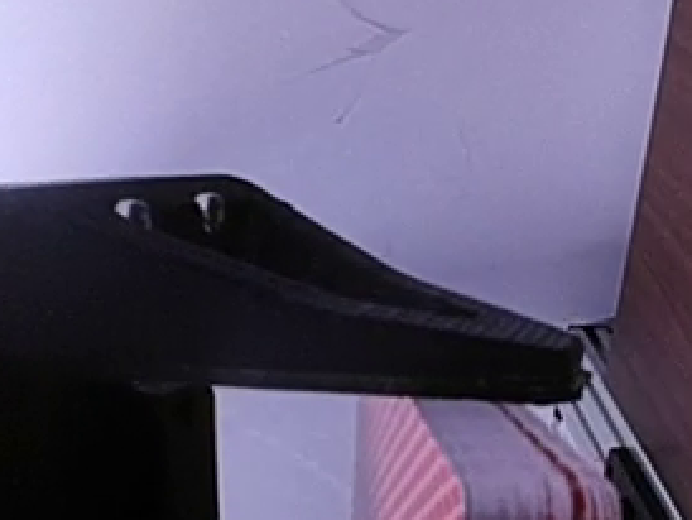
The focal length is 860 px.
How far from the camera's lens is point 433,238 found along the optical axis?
55.6cm

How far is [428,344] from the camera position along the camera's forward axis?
0.337ft

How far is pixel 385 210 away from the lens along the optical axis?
0.55 metres

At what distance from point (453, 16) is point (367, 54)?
0.179 ft

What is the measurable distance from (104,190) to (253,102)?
1.302 feet

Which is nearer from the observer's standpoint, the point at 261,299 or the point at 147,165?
the point at 261,299

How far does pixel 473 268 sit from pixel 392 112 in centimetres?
12.3

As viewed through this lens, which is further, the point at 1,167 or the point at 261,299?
the point at 1,167

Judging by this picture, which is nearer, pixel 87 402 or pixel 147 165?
pixel 87 402

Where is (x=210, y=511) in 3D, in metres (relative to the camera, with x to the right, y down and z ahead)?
(-0.029, 0.050, 0.170)

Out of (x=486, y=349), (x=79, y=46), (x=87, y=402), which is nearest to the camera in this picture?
(x=486, y=349)

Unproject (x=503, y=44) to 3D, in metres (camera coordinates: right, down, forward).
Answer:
(0.090, -0.130, 0.495)

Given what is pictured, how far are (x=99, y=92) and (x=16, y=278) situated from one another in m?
0.42

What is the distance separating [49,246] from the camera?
0.10 m

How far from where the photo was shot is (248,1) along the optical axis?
1.584ft

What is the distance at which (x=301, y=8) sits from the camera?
48.7 centimetres

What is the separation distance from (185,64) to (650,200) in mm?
281

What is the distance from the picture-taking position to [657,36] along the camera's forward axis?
0.49 meters

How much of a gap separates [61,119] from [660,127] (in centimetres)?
35.2

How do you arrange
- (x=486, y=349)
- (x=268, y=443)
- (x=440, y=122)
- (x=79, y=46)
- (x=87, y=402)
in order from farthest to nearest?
(x=268, y=443) → (x=440, y=122) → (x=79, y=46) → (x=87, y=402) → (x=486, y=349)

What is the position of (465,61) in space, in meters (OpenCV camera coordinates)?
(0.068, -0.119, 0.502)

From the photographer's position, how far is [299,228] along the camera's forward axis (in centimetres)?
14.5

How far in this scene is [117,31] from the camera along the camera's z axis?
0.48 meters
